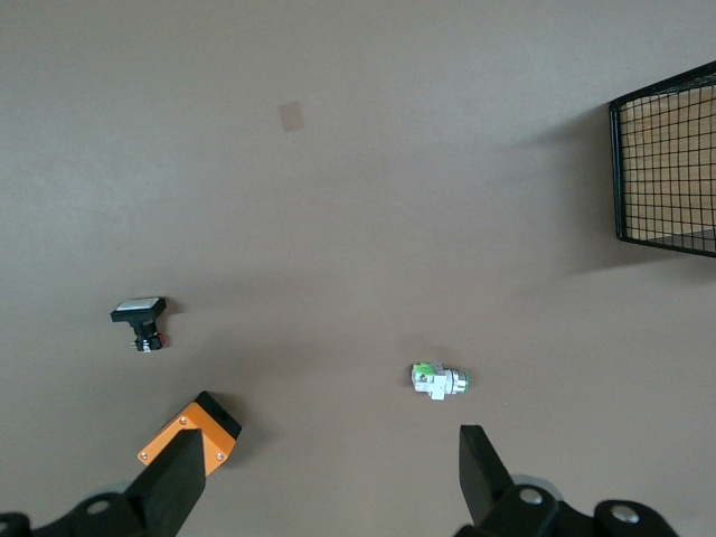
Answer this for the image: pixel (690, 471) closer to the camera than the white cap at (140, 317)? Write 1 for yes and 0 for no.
0
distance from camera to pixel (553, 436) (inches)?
Close to 21.5 in.
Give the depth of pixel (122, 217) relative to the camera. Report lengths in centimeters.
Its depth is about 49.4 cm.
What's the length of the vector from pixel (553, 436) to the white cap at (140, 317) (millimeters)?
Somewhere around 520 mm.
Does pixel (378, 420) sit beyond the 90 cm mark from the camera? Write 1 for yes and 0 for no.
0
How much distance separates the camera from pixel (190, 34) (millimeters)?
Roughly 457 mm.
